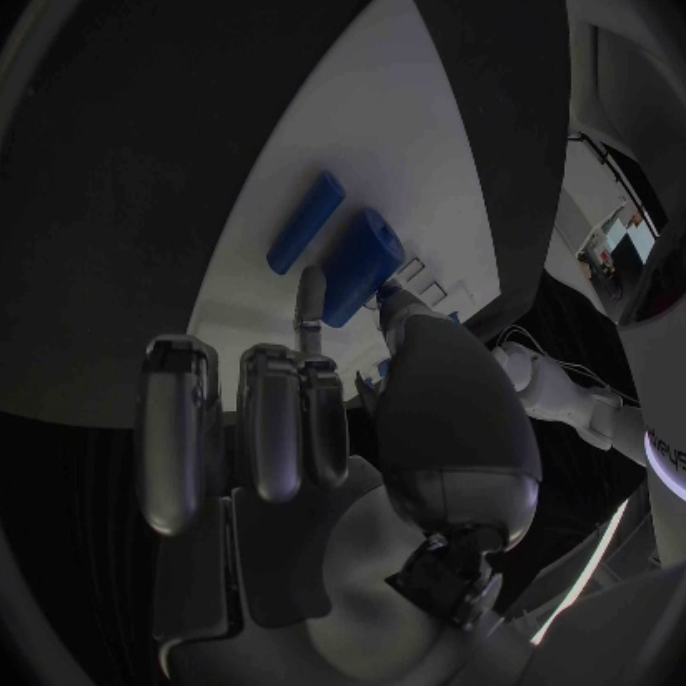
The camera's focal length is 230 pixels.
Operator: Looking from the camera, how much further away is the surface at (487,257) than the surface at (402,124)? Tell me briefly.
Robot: Approximately 129 mm.
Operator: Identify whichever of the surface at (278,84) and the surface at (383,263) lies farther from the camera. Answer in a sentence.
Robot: I'd go with the surface at (383,263).
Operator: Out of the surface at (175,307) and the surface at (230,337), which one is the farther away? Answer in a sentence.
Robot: The surface at (230,337) is further away.
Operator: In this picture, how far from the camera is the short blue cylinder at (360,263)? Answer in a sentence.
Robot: I'd say 116 mm.
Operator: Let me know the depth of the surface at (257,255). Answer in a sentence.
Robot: It's 123 mm away.
